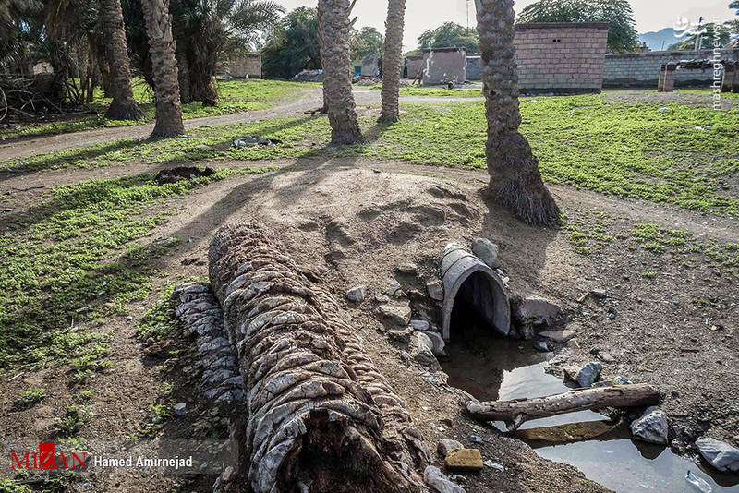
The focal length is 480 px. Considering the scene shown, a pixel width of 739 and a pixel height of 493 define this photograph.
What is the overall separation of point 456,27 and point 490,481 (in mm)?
66593

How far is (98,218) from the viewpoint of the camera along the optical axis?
723 centimetres

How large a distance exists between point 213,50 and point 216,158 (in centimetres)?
1099

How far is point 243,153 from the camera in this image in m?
11.1

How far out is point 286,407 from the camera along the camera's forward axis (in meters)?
2.63

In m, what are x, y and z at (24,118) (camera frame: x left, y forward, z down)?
(10.81, 14.98, -4.01)

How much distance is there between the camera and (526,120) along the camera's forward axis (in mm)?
14695

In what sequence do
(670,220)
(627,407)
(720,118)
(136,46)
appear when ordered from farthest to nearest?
(136,46), (720,118), (670,220), (627,407)

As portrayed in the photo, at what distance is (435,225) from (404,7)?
10.6 m

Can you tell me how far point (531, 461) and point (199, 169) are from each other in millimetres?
7982

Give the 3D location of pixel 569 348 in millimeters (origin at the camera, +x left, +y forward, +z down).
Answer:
(-2422, 5793, 1236)

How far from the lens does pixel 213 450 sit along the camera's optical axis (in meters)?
3.23

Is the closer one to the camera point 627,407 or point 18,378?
point 18,378

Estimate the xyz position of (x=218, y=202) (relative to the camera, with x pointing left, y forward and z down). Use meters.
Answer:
(2.50, 7.92, -0.73)

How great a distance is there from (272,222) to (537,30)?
59.0ft

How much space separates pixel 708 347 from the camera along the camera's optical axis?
5.49 m

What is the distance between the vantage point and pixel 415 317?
228 inches

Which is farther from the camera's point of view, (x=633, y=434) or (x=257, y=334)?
(x=633, y=434)

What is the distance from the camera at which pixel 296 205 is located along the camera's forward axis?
733cm

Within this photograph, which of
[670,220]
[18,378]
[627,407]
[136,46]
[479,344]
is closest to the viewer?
[18,378]

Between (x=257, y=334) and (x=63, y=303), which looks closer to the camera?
(x=257, y=334)

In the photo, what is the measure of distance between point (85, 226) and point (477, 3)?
7.31 m

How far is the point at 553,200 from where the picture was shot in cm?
830
